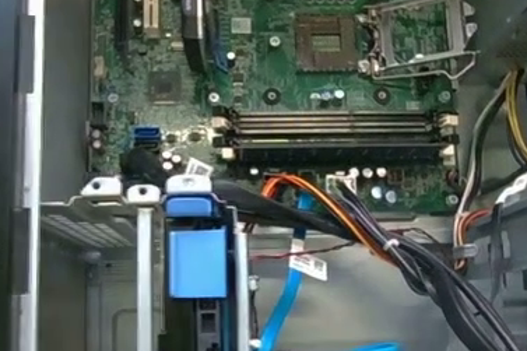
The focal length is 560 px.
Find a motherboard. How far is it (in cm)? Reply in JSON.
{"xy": [273, 37], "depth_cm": 37.3}
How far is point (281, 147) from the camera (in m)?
0.339
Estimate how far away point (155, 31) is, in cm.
36.4
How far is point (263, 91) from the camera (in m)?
0.372
